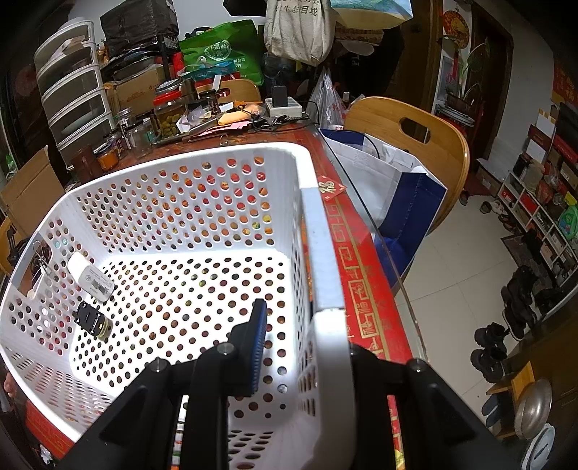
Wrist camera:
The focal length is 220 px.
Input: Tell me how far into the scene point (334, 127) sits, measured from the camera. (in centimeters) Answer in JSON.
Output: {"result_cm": 68.5}
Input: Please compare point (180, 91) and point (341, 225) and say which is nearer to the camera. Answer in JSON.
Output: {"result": "point (341, 225)"}
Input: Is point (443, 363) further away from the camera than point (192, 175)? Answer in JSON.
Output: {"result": true}
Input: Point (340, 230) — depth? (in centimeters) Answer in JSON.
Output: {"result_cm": 28.4}
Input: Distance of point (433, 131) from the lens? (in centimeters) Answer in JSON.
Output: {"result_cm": 38.3}
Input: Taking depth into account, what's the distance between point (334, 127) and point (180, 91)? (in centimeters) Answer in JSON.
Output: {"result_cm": 52.4}
